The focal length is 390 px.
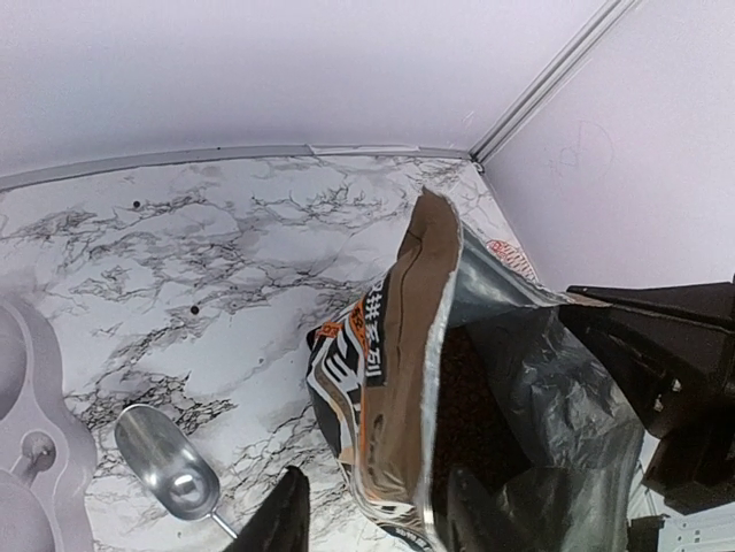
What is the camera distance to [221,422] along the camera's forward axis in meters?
0.347

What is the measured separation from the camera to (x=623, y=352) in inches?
5.82

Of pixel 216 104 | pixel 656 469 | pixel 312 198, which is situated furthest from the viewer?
pixel 312 198

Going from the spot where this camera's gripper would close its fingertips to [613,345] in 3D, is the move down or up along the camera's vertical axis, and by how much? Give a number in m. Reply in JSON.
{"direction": "up", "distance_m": 0.026}

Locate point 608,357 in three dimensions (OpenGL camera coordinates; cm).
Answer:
(10.5, -3.3, -15.1)

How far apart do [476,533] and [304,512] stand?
0.153 ft

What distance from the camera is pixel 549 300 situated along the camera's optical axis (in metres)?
0.155

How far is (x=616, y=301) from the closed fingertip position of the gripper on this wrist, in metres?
0.118

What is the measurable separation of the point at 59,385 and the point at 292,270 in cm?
29.7

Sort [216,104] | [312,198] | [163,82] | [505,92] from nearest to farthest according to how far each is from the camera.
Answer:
1. [163,82]
2. [216,104]
3. [312,198]
4. [505,92]

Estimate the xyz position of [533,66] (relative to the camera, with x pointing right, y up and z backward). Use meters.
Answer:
(0.291, 0.399, -0.595)

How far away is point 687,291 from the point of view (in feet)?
0.394

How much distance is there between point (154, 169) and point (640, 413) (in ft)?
1.784

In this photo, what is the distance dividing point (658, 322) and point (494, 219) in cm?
60.1

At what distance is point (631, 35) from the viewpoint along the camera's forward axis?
475mm

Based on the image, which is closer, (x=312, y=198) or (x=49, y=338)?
(x=49, y=338)

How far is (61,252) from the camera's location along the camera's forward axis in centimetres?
33.6

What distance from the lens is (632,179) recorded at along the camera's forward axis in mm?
550

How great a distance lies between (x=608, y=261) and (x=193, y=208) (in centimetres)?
67.3

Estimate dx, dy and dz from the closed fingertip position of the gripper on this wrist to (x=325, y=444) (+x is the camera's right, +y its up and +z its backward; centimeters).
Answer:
(-5.3, -11.5, -28.9)

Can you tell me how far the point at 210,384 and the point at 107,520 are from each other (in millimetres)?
177

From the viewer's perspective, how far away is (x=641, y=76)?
48.7cm

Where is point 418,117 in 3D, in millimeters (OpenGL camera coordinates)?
(77, 290, -635)

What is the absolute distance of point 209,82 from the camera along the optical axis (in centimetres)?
40.7

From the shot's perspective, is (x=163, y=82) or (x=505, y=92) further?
(x=505, y=92)

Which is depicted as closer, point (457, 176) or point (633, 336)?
point (633, 336)

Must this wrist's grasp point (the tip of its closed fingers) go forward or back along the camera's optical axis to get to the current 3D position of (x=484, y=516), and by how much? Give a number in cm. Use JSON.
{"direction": "back", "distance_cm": 2.6}
